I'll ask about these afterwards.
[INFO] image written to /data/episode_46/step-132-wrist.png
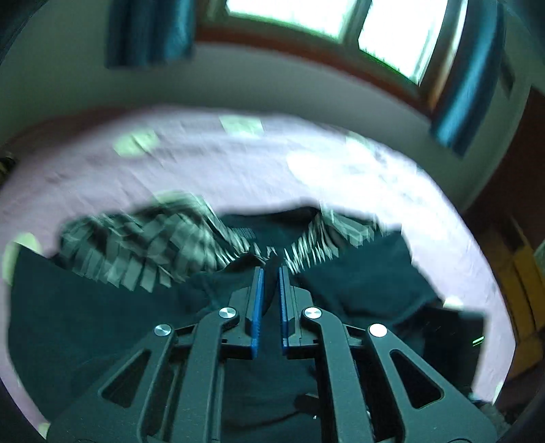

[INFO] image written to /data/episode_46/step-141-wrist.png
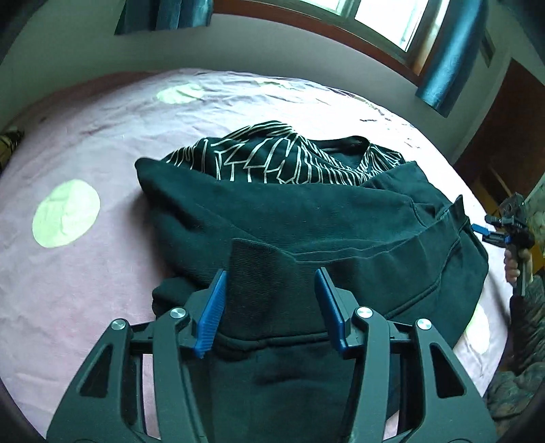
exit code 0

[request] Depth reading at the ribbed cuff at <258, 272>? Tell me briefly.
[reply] 131 mm or so.
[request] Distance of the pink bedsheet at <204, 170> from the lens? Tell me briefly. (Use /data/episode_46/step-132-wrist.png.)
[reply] Roughly 322 mm from the viewpoint.
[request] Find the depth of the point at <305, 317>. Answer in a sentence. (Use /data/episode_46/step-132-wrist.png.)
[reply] That's 79 mm.
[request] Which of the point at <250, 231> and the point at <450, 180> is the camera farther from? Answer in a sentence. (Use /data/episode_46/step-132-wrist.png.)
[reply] The point at <450, 180> is farther.
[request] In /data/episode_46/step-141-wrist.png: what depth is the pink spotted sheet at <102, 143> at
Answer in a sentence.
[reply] The camera is 219 mm from the pink spotted sheet at <102, 143>.
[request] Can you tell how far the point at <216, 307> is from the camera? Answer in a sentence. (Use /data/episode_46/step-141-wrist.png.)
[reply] It's roughly 91 mm from the lens.
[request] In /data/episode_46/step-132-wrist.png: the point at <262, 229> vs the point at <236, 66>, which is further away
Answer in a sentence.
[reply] The point at <236, 66> sits farther back.
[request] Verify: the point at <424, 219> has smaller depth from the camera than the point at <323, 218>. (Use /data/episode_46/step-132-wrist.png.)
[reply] No.
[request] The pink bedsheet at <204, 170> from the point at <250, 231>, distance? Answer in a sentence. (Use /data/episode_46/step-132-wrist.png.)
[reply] It comes to 146 mm.
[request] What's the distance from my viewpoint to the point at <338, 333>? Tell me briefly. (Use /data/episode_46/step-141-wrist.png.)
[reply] Close to 70 mm.
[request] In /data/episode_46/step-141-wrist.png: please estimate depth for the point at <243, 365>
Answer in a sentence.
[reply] It's 111 mm away.
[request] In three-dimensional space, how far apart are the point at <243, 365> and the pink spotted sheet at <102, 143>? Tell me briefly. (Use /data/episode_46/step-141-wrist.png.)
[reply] Just about 330 mm.
